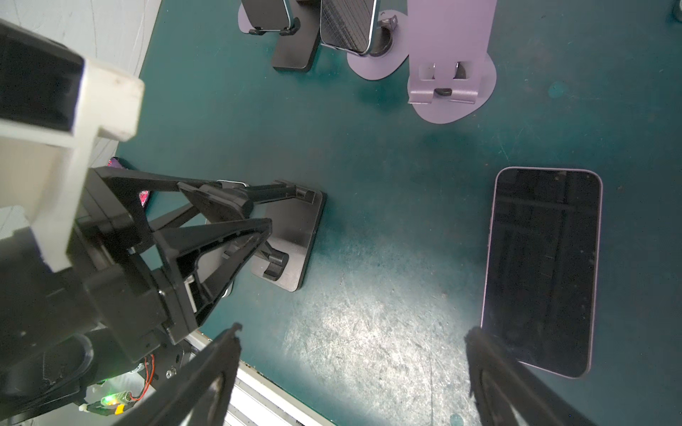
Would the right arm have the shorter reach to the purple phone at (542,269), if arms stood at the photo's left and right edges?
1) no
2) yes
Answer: 2)
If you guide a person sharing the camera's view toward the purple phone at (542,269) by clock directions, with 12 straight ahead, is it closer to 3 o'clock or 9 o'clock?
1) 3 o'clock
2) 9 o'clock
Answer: 1)
